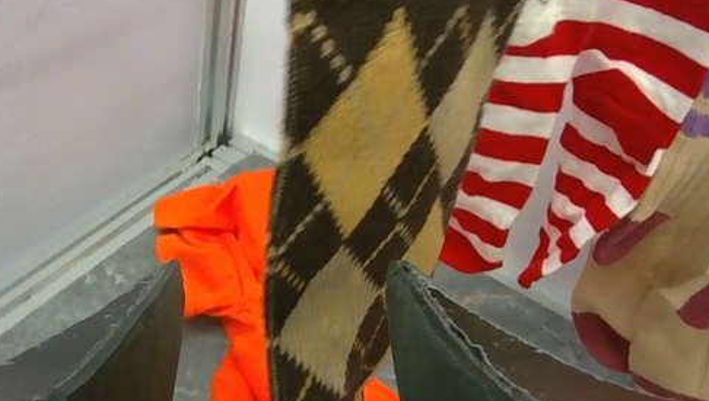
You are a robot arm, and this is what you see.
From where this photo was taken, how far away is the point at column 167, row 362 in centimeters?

The camera depth at the point at column 167, row 362 is 12.0 centimeters.

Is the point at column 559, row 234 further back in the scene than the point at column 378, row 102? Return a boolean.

True

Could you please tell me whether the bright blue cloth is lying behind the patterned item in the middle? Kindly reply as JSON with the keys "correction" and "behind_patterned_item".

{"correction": "The cloth is bright orange, not blue.", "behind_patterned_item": true}

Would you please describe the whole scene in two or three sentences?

A brown, yellow and beige argyle knit item hangs in front of the camera, between two dark gripper fingers at the bottom of the view. Behind it are a bright orange cloth on a grey surface, red-and-white striped knitwear, and a tan knit item with dark red patches. A pale panel with a metal-looking frame stands on the left.

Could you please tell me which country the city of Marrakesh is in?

Morocco

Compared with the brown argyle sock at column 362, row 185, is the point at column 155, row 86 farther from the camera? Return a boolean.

True

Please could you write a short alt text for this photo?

Gripper's view of colourful knitwear and cloth beside a pale panel.

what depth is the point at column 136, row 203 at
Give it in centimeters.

The picture puts the point at column 136, row 203 at a depth of 62.2 centimeters.

